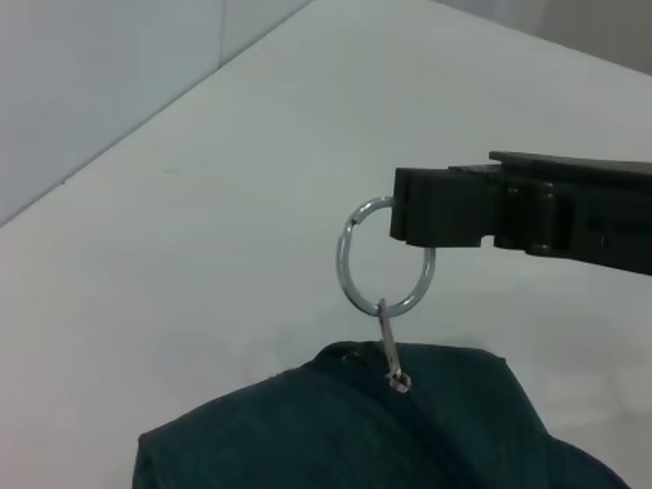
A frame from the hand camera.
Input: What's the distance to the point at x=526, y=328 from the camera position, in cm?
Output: 52.2
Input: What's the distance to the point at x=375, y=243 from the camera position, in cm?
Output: 55.4
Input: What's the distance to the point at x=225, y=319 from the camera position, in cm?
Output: 49.2
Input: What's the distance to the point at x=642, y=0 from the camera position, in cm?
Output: 146.9
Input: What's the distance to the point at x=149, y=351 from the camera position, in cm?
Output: 46.8
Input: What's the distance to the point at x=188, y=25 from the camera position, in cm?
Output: 59.1
